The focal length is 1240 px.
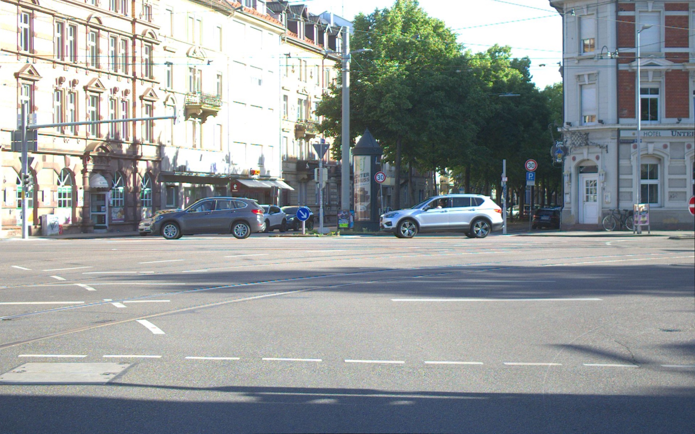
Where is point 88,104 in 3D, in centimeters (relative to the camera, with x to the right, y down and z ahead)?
(-1392, -584, 6720)

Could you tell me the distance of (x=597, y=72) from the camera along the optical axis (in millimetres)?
58613

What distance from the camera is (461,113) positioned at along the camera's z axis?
6886 centimetres

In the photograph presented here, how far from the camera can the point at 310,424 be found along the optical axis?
26.2 feet

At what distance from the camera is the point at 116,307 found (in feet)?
51.5

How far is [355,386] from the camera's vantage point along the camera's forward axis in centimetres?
956

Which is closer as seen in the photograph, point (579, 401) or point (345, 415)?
point (345, 415)

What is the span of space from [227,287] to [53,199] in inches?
1812

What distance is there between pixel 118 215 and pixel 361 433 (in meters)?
63.1

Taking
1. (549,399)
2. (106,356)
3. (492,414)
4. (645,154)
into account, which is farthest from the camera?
(645,154)

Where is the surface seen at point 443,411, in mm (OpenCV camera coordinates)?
(683, 1373, 8600)

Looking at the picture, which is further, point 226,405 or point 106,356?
point 106,356

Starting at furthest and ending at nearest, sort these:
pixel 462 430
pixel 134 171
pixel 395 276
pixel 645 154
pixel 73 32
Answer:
pixel 134 171 > pixel 73 32 > pixel 645 154 > pixel 395 276 > pixel 462 430

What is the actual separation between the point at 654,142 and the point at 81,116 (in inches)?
1180

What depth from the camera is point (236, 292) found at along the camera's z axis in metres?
18.3

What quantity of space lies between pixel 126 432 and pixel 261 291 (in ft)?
34.5

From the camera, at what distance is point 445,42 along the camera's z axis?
67.7 metres

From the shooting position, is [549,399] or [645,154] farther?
[645,154]

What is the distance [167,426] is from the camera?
7.92m

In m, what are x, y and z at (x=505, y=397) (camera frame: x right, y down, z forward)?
(1.20, 1.37, 9.22)

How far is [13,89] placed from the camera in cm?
5965

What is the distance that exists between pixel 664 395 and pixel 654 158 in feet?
164

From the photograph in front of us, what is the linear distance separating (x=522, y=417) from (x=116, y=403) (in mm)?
2796
